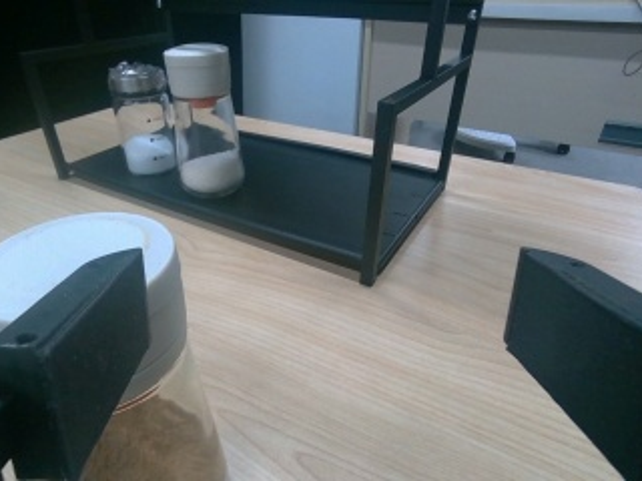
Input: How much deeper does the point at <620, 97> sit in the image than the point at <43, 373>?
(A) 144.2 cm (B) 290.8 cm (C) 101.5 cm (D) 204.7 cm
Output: A
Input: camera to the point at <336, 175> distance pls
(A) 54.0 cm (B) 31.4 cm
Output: A
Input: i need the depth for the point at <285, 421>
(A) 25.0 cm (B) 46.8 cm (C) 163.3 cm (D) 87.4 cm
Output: A
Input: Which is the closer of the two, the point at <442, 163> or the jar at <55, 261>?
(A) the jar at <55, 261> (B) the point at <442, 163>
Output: A
